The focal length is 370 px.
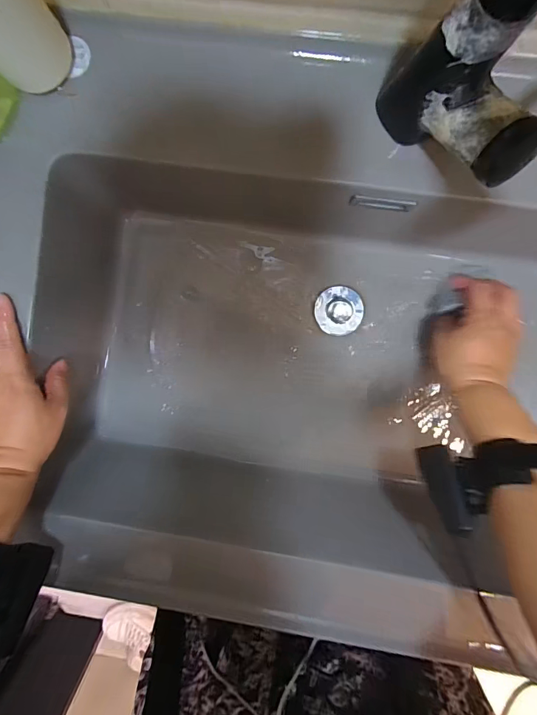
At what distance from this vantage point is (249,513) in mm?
435

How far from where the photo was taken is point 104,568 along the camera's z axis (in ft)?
1.219

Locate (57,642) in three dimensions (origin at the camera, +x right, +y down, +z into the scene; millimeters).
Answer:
(-647, 852, 1192)

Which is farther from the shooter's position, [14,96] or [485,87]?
[14,96]

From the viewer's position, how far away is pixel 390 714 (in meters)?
0.335

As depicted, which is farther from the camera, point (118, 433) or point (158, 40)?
point (118, 433)

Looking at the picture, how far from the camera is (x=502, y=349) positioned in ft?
1.295

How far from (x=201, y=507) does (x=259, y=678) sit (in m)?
0.146

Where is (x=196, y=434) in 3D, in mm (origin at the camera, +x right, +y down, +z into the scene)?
(-87, 87, 447)

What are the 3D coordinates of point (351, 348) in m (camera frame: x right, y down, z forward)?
(0.098, -0.015, 0.465)

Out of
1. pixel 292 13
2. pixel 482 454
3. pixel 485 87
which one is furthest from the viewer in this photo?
pixel 482 454

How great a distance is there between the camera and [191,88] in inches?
11.26

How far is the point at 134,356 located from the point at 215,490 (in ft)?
0.596

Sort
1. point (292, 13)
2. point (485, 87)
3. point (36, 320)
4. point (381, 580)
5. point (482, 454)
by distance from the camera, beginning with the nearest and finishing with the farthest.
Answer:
1. point (485, 87)
2. point (292, 13)
3. point (36, 320)
4. point (482, 454)
5. point (381, 580)

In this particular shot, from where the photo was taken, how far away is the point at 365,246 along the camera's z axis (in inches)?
17.23

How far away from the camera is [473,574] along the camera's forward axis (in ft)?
1.092

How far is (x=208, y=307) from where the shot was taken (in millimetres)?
442

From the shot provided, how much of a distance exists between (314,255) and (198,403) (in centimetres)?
22.5

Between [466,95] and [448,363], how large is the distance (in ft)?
0.795

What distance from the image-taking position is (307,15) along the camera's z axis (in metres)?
0.256

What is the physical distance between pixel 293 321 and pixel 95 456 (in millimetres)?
271

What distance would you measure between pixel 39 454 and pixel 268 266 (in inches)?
11.86

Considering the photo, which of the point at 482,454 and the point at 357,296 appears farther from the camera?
the point at 357,296
